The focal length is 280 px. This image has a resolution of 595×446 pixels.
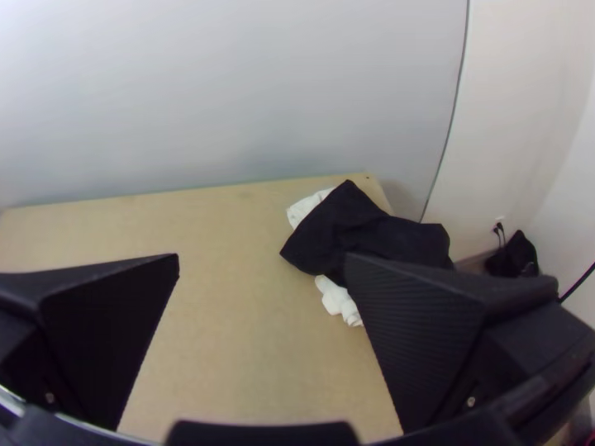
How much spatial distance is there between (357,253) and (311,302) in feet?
0.36

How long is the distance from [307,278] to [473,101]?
67.6 centimetres

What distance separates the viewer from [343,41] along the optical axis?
505mm

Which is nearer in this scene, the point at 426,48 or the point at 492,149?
the point at 426,48

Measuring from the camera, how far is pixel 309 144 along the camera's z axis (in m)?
0.68

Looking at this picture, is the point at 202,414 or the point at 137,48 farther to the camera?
the point at 137,48

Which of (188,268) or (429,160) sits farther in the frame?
(429,160)

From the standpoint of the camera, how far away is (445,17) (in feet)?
1.56

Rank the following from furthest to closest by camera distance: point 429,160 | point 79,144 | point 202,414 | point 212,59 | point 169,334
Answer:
point 429,160, point 79,144, point 212,59, point 169,334, point 202,414

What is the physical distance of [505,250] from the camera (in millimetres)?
1330

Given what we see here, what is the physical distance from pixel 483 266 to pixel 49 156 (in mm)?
2084

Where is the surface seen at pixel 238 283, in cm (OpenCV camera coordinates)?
(-10.0, 10.6, 47.6)

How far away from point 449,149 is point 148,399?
3.140ft

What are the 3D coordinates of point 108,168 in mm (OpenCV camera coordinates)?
(-496, -133, 621)

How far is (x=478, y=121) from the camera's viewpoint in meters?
0.71

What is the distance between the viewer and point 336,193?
53.3 centimetres

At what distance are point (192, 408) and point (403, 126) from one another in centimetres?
76.8

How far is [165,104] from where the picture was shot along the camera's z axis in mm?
536

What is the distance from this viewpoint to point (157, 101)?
1.723 ft

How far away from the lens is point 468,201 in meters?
0.98

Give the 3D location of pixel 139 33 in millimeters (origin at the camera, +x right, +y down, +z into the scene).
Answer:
(-309, -373, 405)

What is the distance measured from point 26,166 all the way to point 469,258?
6.490ft

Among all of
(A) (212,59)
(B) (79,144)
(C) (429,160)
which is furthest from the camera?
(C) (429,160)
